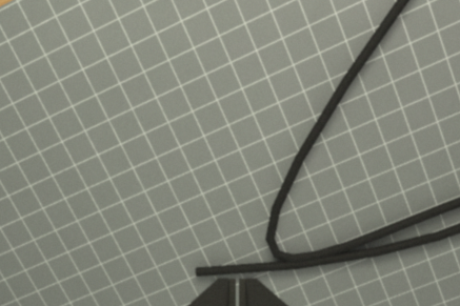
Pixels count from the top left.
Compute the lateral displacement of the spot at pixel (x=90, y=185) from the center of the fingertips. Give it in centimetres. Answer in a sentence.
Centering the tool tip on the spot at pixel (x=90, y=185) calls for a sideways translation of 10.3cm to the left.
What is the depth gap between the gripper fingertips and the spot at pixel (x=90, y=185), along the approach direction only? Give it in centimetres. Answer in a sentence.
Looking down the gripper's axis, the fingertips are behind the spot at pixel (x=90, y=185) by 26.4cm.
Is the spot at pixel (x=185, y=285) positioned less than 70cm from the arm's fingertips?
Yes
